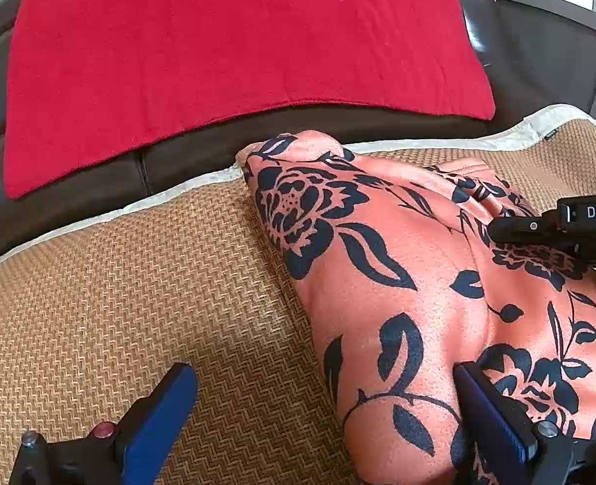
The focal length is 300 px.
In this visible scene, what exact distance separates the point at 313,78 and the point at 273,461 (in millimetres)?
461

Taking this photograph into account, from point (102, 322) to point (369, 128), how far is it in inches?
17.61

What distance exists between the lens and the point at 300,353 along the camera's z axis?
0.586 ft

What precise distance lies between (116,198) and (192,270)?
25.7 cm

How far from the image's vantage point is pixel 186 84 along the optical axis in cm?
36.9

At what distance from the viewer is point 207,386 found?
162 mm

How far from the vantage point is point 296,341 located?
0.607ft

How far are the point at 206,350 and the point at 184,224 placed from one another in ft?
0.438

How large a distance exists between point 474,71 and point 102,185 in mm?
704

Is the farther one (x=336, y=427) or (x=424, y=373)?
(x=336, y=427)

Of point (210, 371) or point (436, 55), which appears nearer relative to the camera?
point (210, 371)

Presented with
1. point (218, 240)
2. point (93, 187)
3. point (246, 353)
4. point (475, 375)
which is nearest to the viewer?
point (475, 375)

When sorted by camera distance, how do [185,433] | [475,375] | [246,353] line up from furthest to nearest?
[246,353] > [185,433] > [475,375]

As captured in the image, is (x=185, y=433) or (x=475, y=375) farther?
(x=185, y=433)

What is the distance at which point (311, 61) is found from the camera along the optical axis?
0.406 metres

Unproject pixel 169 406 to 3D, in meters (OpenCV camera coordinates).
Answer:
(-0.043, 0.052, 0.084)

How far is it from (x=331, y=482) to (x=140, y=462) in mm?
107

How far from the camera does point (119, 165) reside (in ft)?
1.237

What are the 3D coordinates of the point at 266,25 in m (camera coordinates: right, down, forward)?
(-0.053, -0.329, 0.375)

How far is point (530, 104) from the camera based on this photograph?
48.5 centimetres

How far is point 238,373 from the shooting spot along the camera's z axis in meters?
0.169

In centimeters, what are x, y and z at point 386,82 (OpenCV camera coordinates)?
(14.0, -26.9, 44.3)

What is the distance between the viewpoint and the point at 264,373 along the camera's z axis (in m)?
0.169
